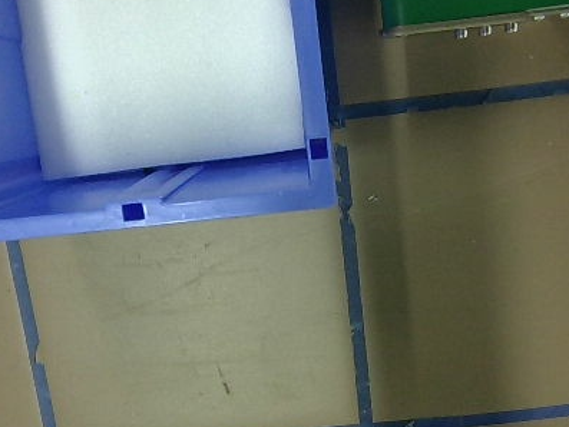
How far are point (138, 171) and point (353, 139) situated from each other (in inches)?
5.77

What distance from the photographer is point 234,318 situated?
1.605 feet

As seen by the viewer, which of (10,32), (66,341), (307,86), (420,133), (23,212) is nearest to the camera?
(307,86)

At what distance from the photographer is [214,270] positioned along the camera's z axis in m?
0.483

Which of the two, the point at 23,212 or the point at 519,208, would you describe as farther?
the point at 519,208

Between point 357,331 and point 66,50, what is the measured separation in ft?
0.904

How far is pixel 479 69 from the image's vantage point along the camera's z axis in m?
0.443

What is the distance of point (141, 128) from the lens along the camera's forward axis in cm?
43.2

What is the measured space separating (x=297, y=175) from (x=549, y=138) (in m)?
0.195

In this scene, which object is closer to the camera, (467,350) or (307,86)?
(307,86)

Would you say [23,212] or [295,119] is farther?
[295,119]

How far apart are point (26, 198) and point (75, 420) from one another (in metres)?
0.203

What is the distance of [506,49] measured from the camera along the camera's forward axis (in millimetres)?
440

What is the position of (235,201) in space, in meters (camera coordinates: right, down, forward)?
(-0.024, -0.006, 0.332)

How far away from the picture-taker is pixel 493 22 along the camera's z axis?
1.223ft

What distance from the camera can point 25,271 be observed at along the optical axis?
1.614 feet

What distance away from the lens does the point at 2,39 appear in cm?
40.5

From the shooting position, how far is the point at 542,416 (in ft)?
1.607

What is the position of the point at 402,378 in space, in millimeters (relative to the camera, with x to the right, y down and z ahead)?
(88, 124, 491)

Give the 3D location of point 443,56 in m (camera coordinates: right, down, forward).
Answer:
(0.107, -0.105, 0.443)

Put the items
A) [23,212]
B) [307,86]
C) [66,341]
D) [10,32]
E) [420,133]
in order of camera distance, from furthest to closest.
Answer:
[66,341]
[420,133]
[10,32]
[23,212]
[307,86]

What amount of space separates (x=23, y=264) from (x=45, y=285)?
0.022 meters

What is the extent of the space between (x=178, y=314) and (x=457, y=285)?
0.674 ft
